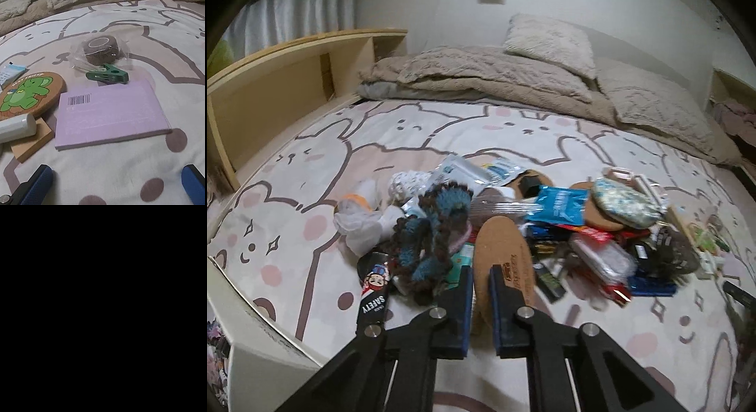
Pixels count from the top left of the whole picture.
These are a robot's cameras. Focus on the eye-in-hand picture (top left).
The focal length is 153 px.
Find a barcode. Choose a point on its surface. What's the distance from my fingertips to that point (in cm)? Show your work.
Where the fingertips would meet: at (119, 164), depth ≈ 12.9 cm
Barcode: at (79, 99), depth ≈ 14.1 cm
Forward = object depth - fingertip depth = 14.1 - 12.9 = 1.2 cm
Right of the fingertips ≈ -3.8 cm
Down from the fingertips ≈ -5.8 cm
Distance = √(forward² + right² + down²) = √(1.2² + (-3.8)² + (-5.8)²) = 7.0 cm
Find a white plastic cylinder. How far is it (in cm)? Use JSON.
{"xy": [14, 127], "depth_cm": 10.7}
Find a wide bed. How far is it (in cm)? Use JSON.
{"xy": [203, 106], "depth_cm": 13.4}
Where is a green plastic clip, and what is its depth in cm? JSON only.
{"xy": [109, 76], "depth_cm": 15.9}
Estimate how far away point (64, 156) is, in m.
0.11
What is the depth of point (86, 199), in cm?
9.1
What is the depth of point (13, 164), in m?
0.11
